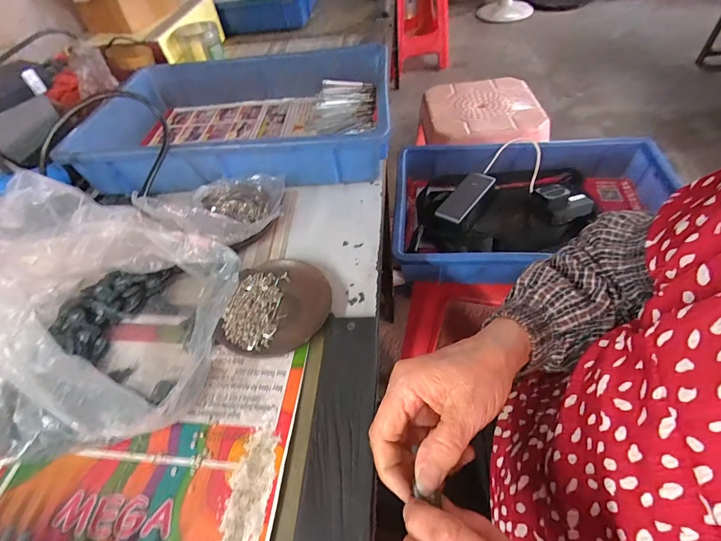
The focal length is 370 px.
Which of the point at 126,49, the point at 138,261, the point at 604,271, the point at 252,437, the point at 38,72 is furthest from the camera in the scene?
the point at 126,49

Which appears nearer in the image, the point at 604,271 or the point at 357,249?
the point at 604,271

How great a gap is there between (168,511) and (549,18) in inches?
111.52

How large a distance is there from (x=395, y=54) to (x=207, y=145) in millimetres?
2117

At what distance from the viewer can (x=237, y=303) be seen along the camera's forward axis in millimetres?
364

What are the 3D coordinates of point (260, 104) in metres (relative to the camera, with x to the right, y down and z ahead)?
(-0.186, -0.309, 0.679)

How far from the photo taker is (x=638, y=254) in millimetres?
306

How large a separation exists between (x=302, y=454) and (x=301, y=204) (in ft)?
0.970

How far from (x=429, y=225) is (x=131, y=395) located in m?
0.474

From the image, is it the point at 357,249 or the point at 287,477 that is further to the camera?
the point at 357,249

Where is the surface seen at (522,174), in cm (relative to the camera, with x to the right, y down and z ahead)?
(30.6, -18.2, 69.0)

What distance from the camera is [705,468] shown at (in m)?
0.187

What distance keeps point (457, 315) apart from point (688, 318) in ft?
1.711

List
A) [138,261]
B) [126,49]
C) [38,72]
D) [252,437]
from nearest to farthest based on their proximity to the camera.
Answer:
[252,437] < [138,261] < [38,72] < [126,49]

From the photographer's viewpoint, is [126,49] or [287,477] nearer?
[287,477]

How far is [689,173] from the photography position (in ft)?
4.446

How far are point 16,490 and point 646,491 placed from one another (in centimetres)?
43.7

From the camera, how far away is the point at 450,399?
0.760ft

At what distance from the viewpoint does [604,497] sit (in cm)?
23.2

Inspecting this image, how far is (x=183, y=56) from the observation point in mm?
747

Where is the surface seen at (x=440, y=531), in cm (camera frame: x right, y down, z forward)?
(3.9, 12.8, 17.9)

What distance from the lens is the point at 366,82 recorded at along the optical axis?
0.639m

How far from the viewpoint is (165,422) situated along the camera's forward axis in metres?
0.288
